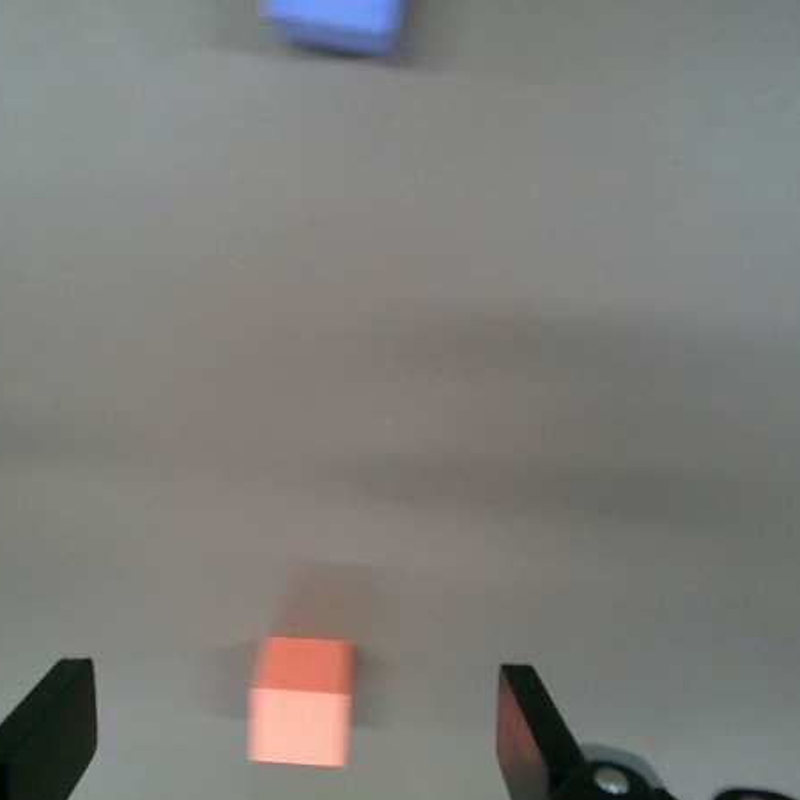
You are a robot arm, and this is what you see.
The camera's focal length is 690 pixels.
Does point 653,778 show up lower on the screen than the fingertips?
yes
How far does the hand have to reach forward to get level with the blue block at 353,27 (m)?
0.189
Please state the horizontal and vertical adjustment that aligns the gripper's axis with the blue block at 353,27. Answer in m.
0.015 right, 0.231 up
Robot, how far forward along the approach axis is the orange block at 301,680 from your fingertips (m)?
0.294
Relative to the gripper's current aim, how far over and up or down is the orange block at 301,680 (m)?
0.018 left, 0.150 down
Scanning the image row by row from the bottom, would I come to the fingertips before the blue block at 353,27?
yes
